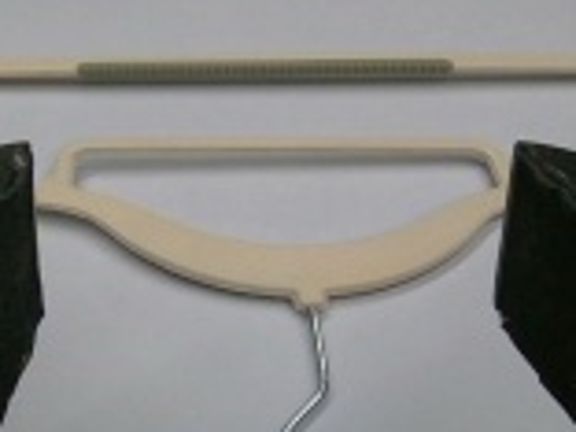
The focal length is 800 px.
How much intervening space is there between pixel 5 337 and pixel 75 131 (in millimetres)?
212

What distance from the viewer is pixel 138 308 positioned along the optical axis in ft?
0.747

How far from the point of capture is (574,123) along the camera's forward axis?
1.056 ft

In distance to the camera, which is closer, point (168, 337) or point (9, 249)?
point (9, 249)

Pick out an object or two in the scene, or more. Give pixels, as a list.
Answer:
- hanger (264,245)

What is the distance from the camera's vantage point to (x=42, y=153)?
280 mm

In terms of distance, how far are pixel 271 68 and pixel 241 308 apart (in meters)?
0.129

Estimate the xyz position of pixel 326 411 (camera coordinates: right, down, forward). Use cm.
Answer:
(0.9, 5.0, 20.8)

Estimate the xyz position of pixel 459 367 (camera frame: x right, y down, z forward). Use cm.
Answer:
(4.6, 4.1, 22.3)

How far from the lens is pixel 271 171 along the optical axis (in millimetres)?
282

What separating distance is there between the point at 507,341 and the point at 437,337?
0.77 inches

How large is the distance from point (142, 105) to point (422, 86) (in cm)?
11.5

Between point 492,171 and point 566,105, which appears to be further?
point 566,105

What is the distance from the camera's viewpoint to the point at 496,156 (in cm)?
29.3

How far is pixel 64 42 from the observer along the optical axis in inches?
13.39

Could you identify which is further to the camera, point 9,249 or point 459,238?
point 459,238

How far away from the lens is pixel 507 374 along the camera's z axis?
0.732 ft

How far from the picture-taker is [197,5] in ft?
1.233
